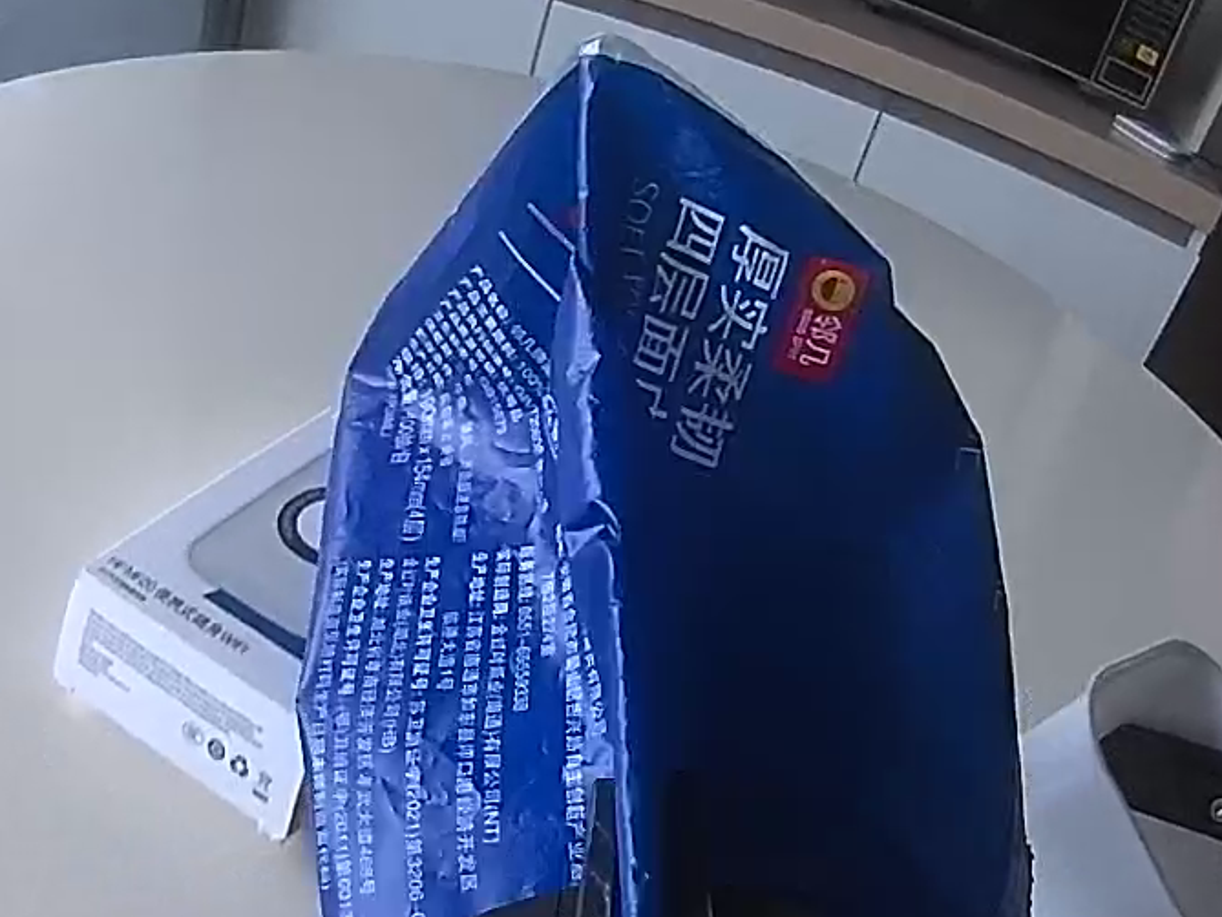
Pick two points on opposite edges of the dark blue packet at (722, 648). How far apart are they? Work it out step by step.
Real size ~ 8.9 cm
Edge pixels: (300, 694), (1007, 618)
Size in pixels = sqrt((1007 - 300)**2 + (694 - 618)**2) = 711 px
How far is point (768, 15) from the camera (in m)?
1.105
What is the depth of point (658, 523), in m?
0.116
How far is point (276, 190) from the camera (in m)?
0.488
